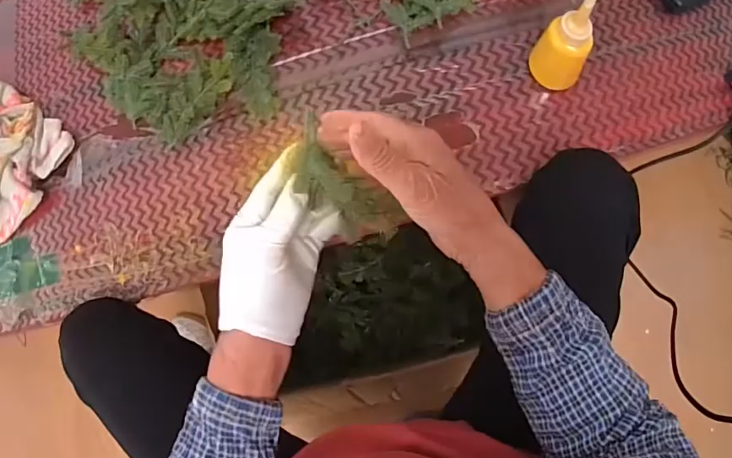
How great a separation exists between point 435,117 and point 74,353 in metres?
0.461

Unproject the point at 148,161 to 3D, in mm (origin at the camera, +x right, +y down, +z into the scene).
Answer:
(-250, -77, 559)

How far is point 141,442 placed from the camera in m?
0.475

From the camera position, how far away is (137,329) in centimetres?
53.1

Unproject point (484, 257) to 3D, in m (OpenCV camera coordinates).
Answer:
(0.079, 0.019, 0.342)

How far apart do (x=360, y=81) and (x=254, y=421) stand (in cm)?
35.9

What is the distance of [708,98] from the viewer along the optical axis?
0.507 meters

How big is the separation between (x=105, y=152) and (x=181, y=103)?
0.134 m

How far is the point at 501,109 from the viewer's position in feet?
1.722

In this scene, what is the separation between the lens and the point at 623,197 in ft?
1.401

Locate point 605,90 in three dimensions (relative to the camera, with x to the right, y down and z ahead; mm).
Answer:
(267, -150, 517)

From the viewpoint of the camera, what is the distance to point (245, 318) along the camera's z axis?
1.162 feet

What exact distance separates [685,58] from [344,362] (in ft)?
2.023

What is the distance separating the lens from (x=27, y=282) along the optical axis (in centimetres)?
56.7

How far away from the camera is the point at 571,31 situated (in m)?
0.420

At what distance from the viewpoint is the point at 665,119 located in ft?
1.661

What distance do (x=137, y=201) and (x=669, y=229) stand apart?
988mm
